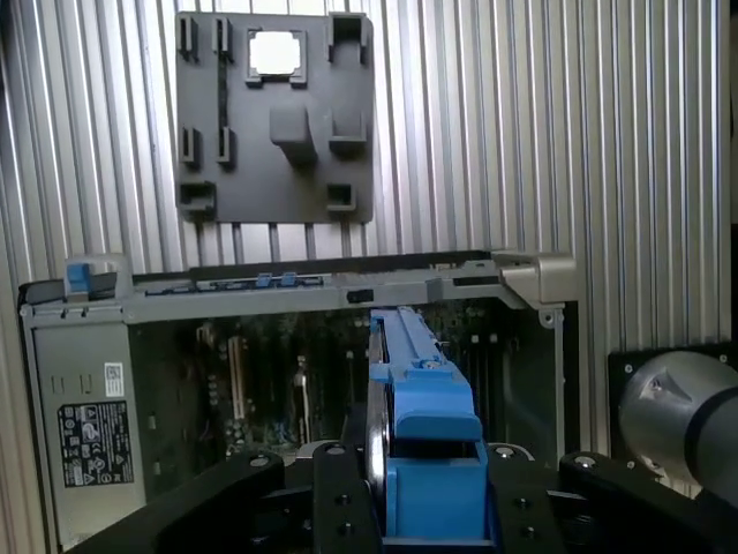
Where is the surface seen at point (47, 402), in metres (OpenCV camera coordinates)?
(-0.238, 0.090, 0.329)

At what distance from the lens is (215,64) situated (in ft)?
1.54

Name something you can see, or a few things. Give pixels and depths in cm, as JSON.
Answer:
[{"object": "disk", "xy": [422, 394], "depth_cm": 10.3}]

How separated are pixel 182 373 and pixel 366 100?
1.111 ft

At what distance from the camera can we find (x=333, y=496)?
0.08m

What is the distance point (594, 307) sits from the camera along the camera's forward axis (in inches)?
20.88

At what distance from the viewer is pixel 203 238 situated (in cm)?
49.0

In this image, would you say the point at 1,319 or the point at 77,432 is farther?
the point at 1,319

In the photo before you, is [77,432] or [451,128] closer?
[77,432]

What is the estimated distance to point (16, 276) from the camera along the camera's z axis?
48.0 centimetres

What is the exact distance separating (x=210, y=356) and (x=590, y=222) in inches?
17.78

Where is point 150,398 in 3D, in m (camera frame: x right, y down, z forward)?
(-0.177, 0.096, 0.360)

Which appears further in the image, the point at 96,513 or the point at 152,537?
the point at 96,513

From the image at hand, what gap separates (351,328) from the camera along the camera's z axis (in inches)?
19.16

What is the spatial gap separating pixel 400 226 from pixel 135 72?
0.33 meters

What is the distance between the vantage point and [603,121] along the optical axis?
514 mm

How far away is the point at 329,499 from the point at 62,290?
35.3cm

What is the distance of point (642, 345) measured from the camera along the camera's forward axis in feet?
1.77
